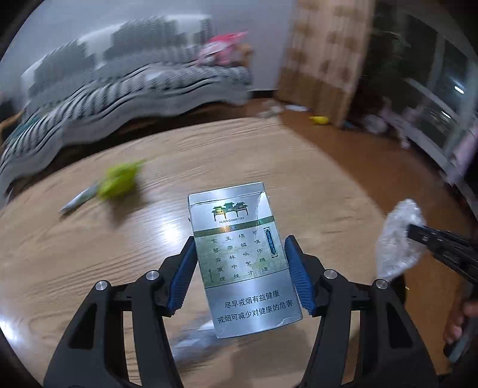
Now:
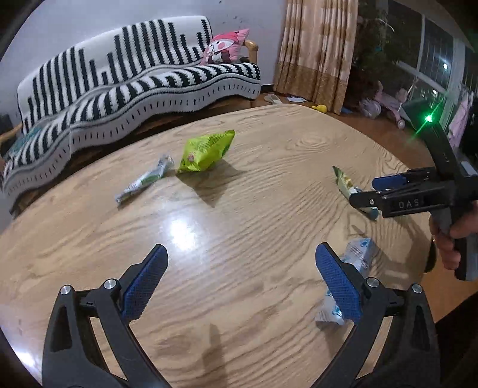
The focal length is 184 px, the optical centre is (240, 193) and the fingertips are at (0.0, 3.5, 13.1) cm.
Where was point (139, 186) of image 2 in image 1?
[73, 204]
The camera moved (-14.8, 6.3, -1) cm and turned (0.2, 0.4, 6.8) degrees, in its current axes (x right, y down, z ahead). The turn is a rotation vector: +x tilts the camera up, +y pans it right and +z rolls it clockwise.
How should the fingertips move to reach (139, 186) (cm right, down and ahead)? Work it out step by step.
Match in image 1: (73, 204)
Lens distortion: too large to triangulate
Depth by eye ≈ 24.6 cm
Right of the camera ≈ -15.0 cm
Down from the camera ≈ -1.0 cm
Offset = (right, down, depth) − fingertips = (-15.0, -1.0, 24.6) − (0.0, 3.5, 13.1) = (-15.0, -4.5, 11.5) cm
Between the fingers? no
